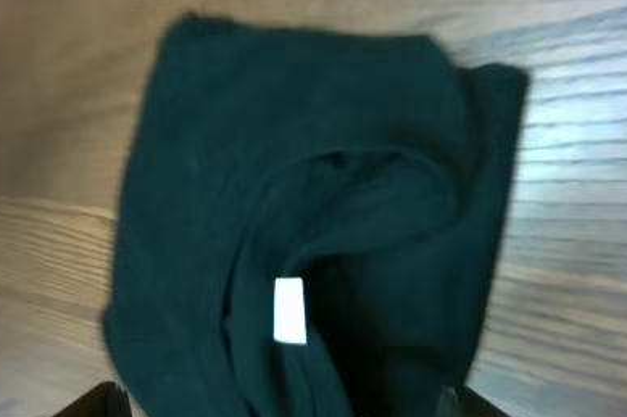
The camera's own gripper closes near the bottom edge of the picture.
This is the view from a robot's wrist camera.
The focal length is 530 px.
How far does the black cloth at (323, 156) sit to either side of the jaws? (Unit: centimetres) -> Right 1.9 centimetres
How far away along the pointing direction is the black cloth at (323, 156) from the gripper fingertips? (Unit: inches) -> 6.7 inches
